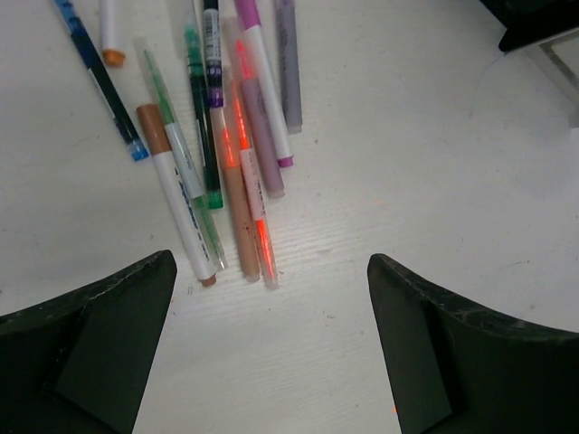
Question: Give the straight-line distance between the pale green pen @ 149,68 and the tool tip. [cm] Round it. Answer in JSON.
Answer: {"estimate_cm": 15}

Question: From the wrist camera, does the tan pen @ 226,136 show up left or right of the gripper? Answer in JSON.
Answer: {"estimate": "left"}

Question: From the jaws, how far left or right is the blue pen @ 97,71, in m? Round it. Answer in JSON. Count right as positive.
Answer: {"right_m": -0.10}

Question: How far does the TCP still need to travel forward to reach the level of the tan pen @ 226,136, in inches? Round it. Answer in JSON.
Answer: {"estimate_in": 4}

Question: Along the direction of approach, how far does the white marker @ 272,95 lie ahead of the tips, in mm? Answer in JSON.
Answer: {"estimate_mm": 131}

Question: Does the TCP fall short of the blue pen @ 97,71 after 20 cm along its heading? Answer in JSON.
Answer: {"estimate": false}

